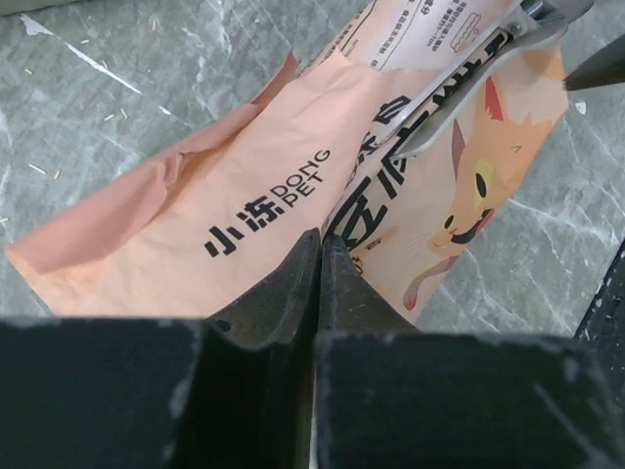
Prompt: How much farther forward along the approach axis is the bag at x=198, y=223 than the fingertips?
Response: around 1.6 cm

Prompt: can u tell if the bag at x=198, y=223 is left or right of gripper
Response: left

